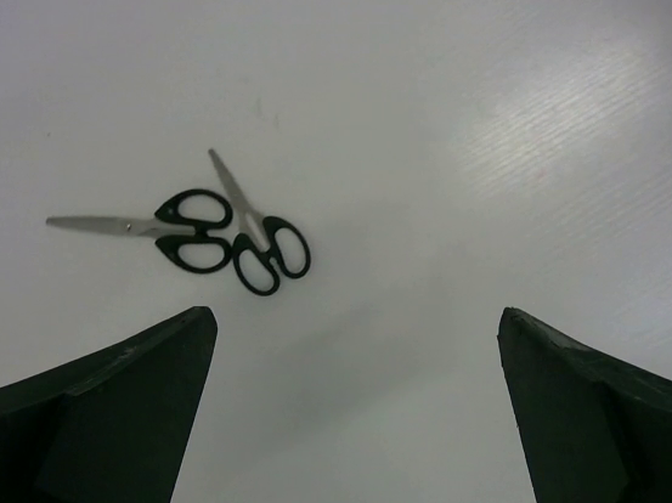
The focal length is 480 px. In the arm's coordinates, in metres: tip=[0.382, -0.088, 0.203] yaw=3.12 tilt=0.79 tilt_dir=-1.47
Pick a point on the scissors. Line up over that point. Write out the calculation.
Scissors: pixel (173, 230)
Spot straight below the gripper: (399, 257)
Offset right in the picture ≈ -0.172 m
Offset up in the picture ≈ 0.020 m
Picture right, in the arm's axes = (cos(yaw), sin(yaw)) = (cos(3.12), sin(3.12)) = (-1.000, 0.022)
Picture up, in the arm's axes = (-sin(yaw), cos(yaw)) = (-0.022, -1.000)
Move = offset right × picture right + offset up × picture up = -0.172 × (-1.000, 0.022) + 0.020 × (-0.022, -1.000) = (0.172, -0.024) m
New position = tip + move = (0.382, -0.088) + (0.172, -0.024) = (0.554, -0.112) m
Length of the move = √(0.172² + (-0.024)²) = 0.174 m
Already lined up (within 0.02 m)? 0.174 ≥ 0.02, so no
